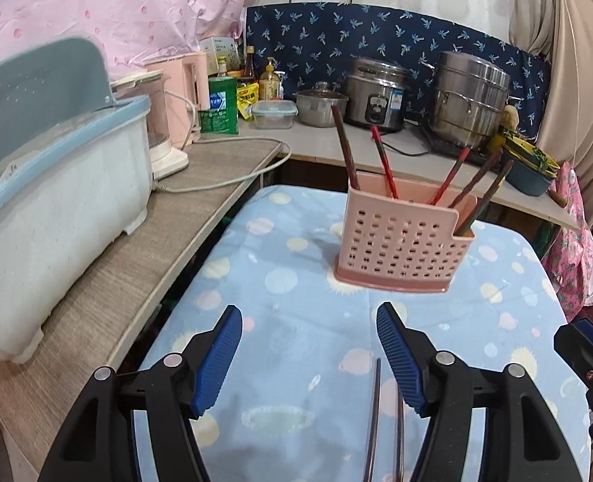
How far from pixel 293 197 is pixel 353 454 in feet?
1.552

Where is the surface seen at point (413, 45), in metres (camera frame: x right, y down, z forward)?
(0.479, -0.817, 0.782)

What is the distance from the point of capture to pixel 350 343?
0.971 ft

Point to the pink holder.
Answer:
(401, 243)

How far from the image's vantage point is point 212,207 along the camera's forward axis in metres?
0.400

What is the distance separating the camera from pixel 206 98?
538mm

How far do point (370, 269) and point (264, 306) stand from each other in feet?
0.499

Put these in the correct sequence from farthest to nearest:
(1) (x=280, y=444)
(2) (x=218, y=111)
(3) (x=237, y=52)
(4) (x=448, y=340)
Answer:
(3) (x=237, y=52) → (2) (x=218, y=111) → (4) (x=448, y=340) → (1) (x=280, y=444)

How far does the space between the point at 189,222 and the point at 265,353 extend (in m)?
0.215

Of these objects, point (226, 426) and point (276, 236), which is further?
point (276, 236)

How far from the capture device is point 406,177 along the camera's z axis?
602 mm

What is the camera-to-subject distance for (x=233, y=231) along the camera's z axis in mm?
451

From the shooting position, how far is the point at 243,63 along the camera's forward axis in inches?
39.83

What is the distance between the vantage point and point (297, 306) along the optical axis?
1.108 feet

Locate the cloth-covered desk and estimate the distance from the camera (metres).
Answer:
[290,337], 0.302 metres

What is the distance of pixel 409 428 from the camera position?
208 mm

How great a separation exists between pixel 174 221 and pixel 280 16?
107.1cm

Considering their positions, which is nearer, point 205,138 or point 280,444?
point 280,444

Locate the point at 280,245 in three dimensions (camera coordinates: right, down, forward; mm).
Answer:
(-26, 7, 429)
